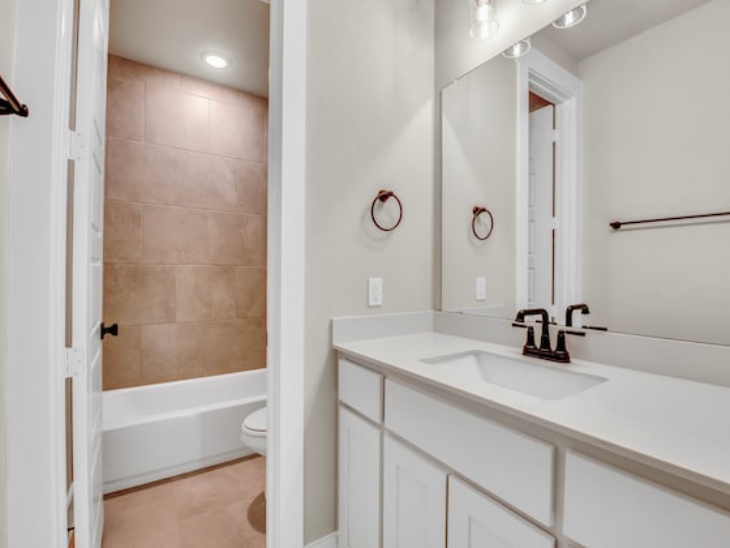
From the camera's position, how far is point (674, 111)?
37.7 inches

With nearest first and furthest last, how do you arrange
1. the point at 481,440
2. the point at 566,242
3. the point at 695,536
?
the point at 695,536
the point at 481,440
the point at 566,242

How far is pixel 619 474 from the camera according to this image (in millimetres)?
588

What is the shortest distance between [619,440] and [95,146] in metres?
1.69

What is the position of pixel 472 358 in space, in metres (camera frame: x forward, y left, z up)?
(1.31, -0.40, -0.32)

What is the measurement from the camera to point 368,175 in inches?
57.8

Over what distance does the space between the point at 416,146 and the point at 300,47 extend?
636mm

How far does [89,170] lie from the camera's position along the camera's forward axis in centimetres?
108

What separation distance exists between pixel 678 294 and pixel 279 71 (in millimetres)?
1459

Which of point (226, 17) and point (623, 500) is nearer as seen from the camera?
point (623, 500)

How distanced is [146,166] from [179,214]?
377 mm

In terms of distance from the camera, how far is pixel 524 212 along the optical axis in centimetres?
137

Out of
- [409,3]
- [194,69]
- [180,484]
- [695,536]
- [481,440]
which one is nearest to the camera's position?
[695,536]

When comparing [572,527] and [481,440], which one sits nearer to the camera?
[572,527]

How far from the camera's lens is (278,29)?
1280 millimetres

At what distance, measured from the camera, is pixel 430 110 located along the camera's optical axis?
1685 mm

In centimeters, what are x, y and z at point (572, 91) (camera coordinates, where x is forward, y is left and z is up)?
(118, -71, 62)

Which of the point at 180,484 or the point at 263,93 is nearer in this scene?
the point at 180,484

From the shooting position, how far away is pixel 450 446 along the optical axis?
2.93 feet

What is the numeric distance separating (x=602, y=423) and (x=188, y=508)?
6.43 feet

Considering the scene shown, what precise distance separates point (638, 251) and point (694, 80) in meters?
0.46

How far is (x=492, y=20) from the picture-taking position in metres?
1.40

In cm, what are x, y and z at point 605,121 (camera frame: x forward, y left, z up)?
(110, -76, 48)
